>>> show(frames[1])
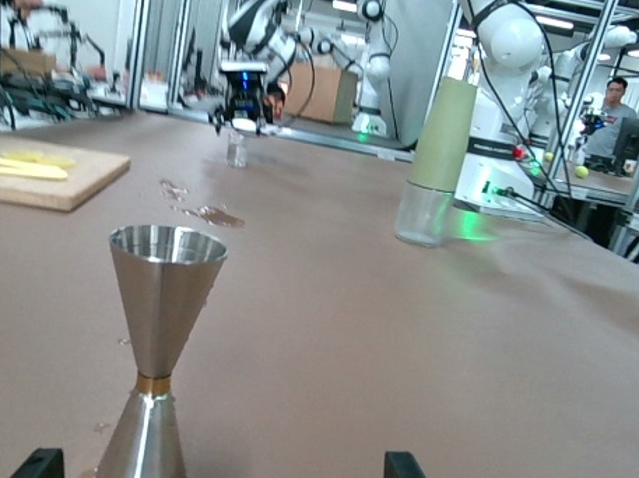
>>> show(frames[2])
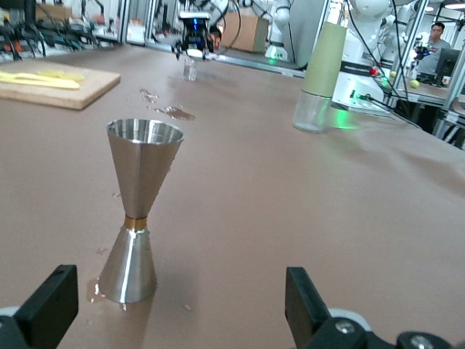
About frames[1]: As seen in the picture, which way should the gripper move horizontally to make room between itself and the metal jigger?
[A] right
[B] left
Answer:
A
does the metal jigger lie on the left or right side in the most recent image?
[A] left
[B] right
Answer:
A
